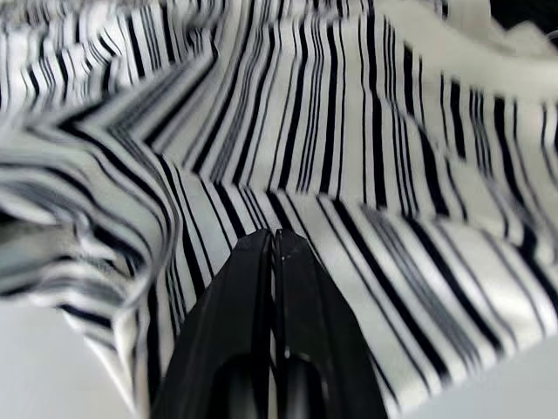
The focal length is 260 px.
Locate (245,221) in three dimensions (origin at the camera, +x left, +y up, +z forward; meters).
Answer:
(0.015, 0.002, 0.113)

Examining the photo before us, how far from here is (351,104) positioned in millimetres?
145

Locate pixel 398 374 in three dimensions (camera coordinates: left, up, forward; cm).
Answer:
(-3.8, -4.8, 8.5)

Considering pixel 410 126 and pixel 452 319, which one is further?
pixel 410 126

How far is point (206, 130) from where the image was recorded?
0.140 metres

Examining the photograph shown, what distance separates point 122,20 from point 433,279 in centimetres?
22.7

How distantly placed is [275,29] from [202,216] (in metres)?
0.141

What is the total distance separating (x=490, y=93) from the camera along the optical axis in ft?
0.463

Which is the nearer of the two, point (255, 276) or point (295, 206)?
point (255, 276)

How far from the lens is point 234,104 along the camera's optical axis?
0.149m

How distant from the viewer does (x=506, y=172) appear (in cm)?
12.2

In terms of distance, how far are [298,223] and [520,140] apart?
12.0cm

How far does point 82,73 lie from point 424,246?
21.5 centimetres

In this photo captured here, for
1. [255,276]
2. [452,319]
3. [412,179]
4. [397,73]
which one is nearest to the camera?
[255,276]

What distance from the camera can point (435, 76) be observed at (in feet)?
0.490

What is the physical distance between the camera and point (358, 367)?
53mm

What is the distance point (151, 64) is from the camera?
160 millimetres

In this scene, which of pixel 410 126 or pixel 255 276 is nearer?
pixel 255 276

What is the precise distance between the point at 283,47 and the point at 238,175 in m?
0.100

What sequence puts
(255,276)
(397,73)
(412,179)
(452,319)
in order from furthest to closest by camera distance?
1. (397,73)
2. (412,179)
3. (452,319)
4. (255,276)

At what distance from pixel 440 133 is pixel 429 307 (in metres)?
0.091

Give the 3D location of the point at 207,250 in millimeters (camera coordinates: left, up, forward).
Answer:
(30, -10, 107)

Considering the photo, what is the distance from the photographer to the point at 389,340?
8.9 centimetres
